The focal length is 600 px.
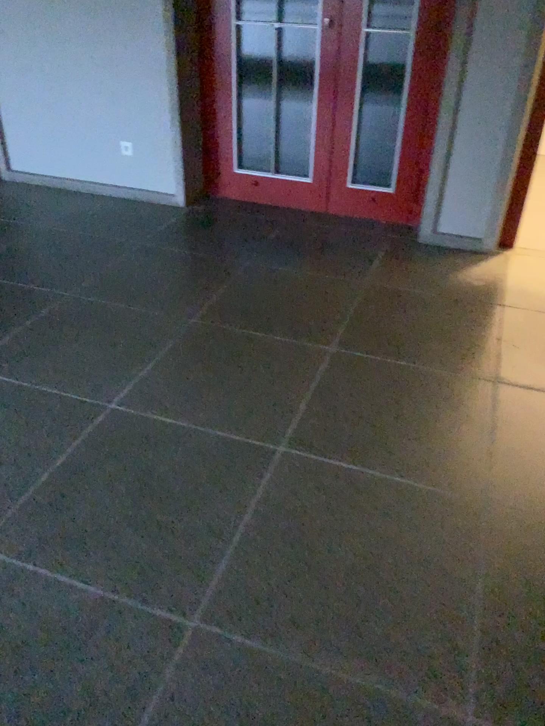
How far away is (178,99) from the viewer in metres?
3.74

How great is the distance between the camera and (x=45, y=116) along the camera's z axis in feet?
13.5

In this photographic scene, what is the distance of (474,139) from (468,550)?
93.1 inches

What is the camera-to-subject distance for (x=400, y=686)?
4.52ft

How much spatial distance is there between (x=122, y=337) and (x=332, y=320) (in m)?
0.95

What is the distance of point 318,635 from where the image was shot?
1.49m

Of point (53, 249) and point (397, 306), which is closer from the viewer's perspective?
point (397, 306)

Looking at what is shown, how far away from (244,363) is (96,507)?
0.90 metres

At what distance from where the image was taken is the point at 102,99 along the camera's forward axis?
3879 mm

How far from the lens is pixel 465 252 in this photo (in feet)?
11.5

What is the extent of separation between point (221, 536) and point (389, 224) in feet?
8.56

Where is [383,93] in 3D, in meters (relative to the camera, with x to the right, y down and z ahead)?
(0.65, -1.53, 3.51)

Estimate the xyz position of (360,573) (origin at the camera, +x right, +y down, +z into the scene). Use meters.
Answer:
(0.24, 0.60, 1.65)

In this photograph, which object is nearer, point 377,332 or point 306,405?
point 306,405

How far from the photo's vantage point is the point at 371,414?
7.33 feet

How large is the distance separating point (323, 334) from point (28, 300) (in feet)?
4.70

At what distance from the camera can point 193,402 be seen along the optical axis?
2.27m

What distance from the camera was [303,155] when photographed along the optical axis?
3871 mm

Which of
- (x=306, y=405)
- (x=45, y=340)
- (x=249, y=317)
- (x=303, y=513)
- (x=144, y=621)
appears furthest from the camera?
(x=249, y=317)

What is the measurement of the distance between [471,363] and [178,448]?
4.21 ft

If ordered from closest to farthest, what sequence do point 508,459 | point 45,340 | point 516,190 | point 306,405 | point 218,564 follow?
1. point 218,564
2. point 508,459
3. point 306,405
4. point 45,340
5. point 516,190

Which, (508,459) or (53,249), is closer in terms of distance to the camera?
(508,459)

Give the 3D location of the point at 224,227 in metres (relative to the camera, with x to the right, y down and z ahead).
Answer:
(-0.30, -0.81, 3.79)
